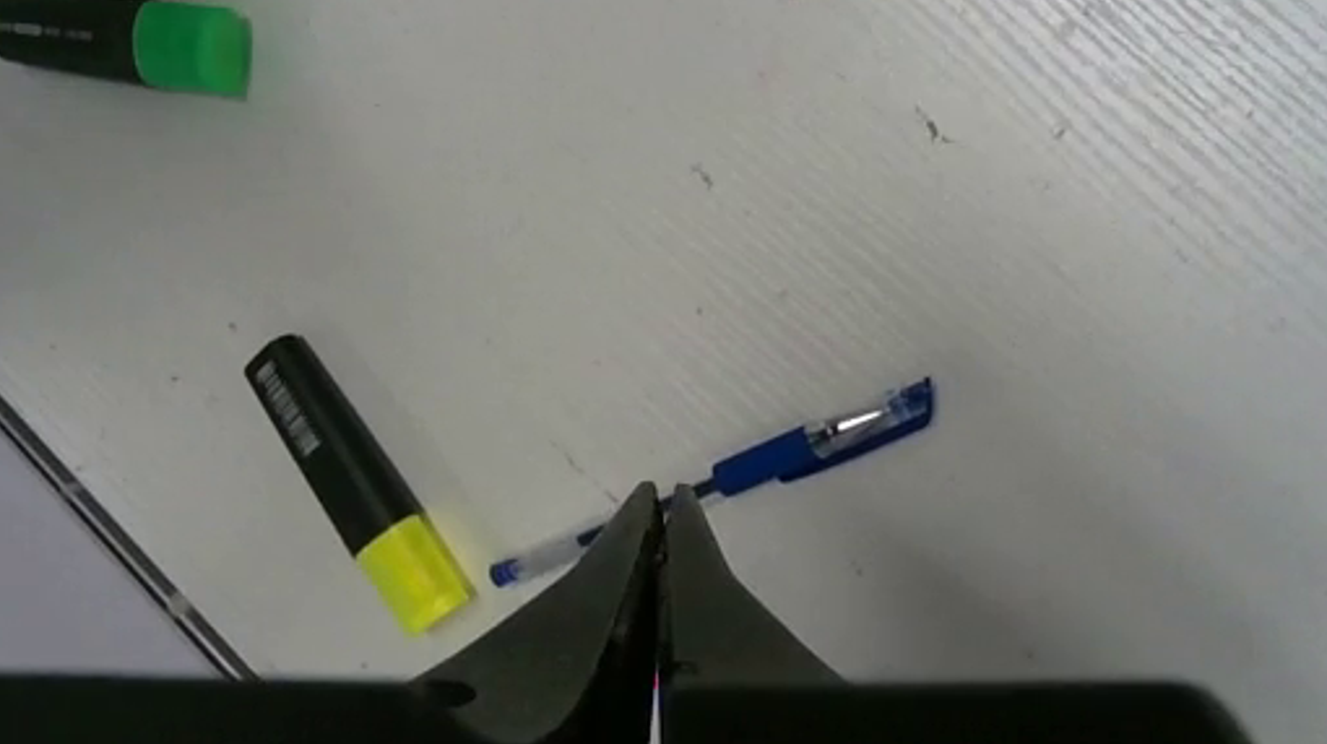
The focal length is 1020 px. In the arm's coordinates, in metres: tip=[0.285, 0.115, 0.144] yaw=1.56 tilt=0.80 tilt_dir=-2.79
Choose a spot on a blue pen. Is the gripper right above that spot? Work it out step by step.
Blue pen: pixel (813, 448)
Where the gripper would land: (855, 384)
Offset right in the picture ≈ -0.010 m
Offset up in the picture ≈ -0.018 m
Picture right, in the arm's axes = (cos(yaw), sin(yaw)) = (cos(1.56), sin(1.56)) = (0.011, 1.000)
Picture up, in the arm's axes = (-sin(yaw), cos(yaw)) = (-1.000, 0.011)
Move = offset right × picture right + offset up × picture up = -0.010 × (0.011, 1.000) + (-0.018) × (-1.000, 0.011) = (0.018, -0.010) m
Goal = tip + move = (0.285, 0.115) + (0.018, -0.010) = (0.303, 0.105) m
Length of the move = √(0.018² + (-0.010)²) = 0.021 m
Lined up (within 0.02 m)? 0.021 ≥ 0.02, so no
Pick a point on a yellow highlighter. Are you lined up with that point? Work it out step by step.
Yellow highlighter: pixel (396, 544)
Where the gripper would land: (855, 384)
Offset right in the picture ≈ -0.141 m
Offset up in the picture ≈ -0.058 m
Picture right, in the arm's axes = (cos(yaw), sin(yaw)) = (cos(1.56), sin(1.56)) = (0.011, 1.000)
Picture up, in the arm's axes = (-sin(yaw), cos(yaw)) = (-1.000, 0.011)
Move = offset right × picture right + offset up × picture up = -0.141 × (0.011, 1.000) + (-0.058) × (-1.000, 0.011) = (0.056, -0.142) m
Goal = tip + move = (0.285, 0.115) + (0.056, -0.142) = (0.341, -0.027) m
Length of the move = √(0.056² + (-0.142)²) = 0.153 m
Lined up (within 0.02 m)? 0.153 ≥ 0.02, so no
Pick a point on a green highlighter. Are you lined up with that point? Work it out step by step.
Green highlighter: pixel (141, 40)
Where the gripper would land: (855, 384)
Offset right in the picture ≈ -0.226 m
Offset up in the picture ≈ 0.100 m
Picture right, in the arm's axes = (cos(yaw), sin(yaw)) = (cos(1.56), sin(1.56)) = (0.011, 1.000)
Picture up, in the arm's axes = (-sin(yaw), cos(yaw)) = (-1.000, 0.011)
Move = offset right × picture right + offset up × picture up = -0.226 × (0.011, 1.000) + 0.100 × (-1.000, 0.011) = (-0.102, -0.225) m
Goal = tip + move = (0.285, 0.115) + (-0.102, -0.225) = (0.183, -0.110) m
Length of the move = √((-0.102)² + (-0.225)²) = 0.247 m
Lined up (within 0.02 m)? 0.247 ≥ 0.02, so no
